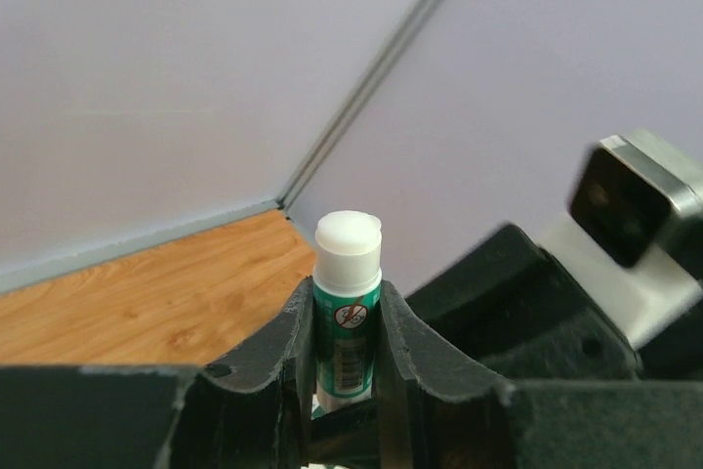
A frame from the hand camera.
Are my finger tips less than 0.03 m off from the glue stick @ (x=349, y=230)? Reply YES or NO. NO
